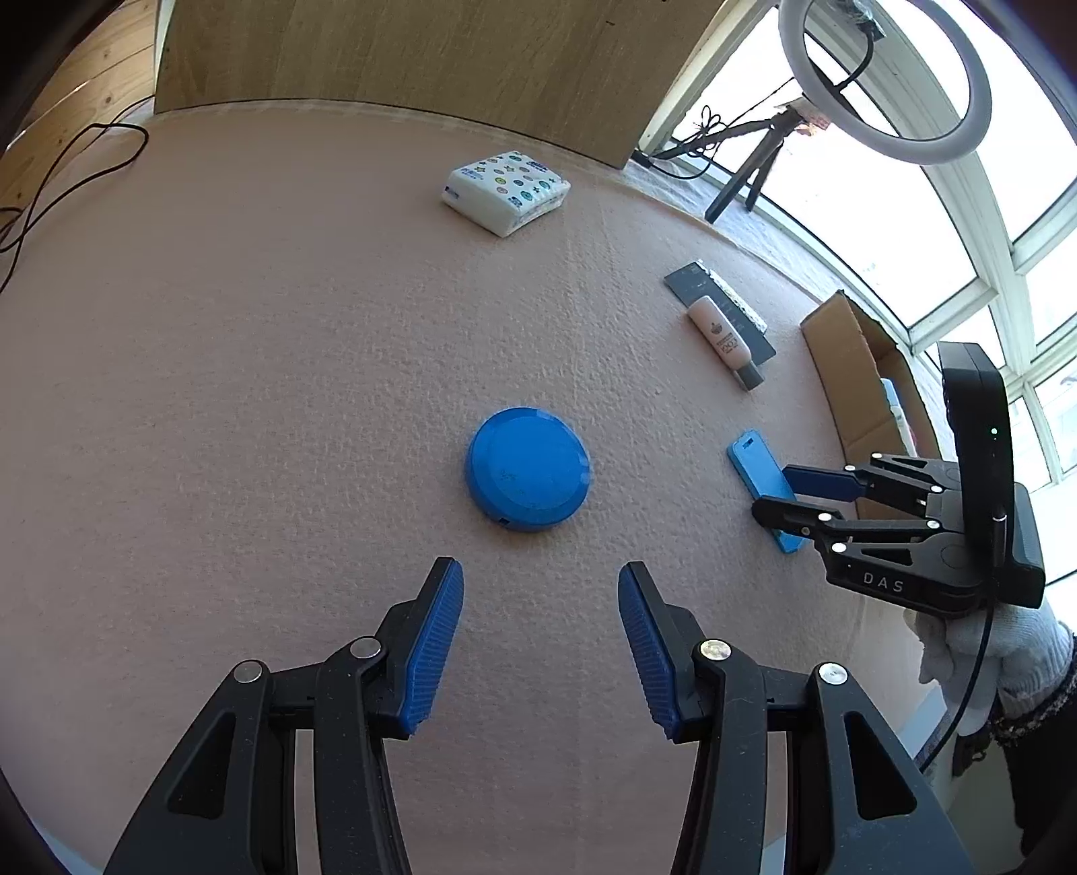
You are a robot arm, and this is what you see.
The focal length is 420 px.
Tell me the distance from the camera to the cardboard box at (854,351). A rough figure will do. Answer in a sentence.
By my estimate, the cardboard box at (854,351) is 289 millimetres from the camera.
Tell me the distance from the camera to the blue disc at (529,469). A rough figure will do. Answer in a sentence.
By my estimate, the blue disc at (529,469) is 158 millimetres from the camera.
How much is the width of the blue disc at (529,469)? A rough figure will do. Answer in a sentence.
A gripper closing on the blue disc at (529,469) needs an opening of about 49 millimetres.
